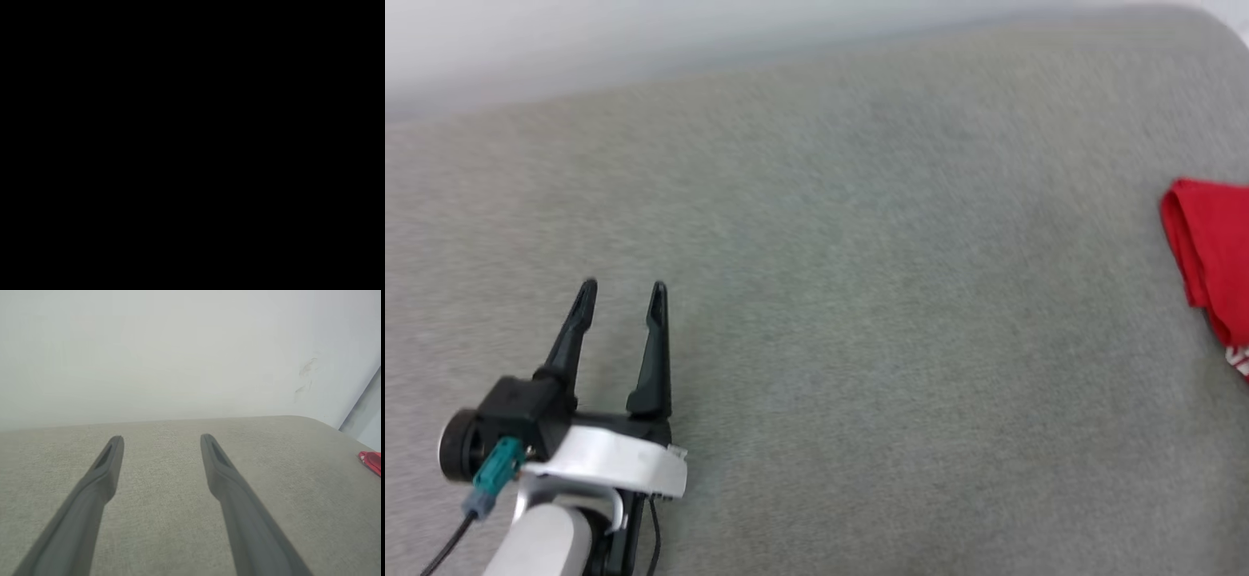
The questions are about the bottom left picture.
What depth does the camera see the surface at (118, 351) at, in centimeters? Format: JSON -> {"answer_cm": 43.4}
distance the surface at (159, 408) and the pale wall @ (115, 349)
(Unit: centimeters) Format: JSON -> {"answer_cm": 19.9}
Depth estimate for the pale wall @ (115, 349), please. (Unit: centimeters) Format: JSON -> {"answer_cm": 43.0}
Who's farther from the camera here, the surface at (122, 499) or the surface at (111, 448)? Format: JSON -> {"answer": "surface at (122, 499)"}
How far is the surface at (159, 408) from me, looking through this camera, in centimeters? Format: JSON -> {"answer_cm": 56.4}
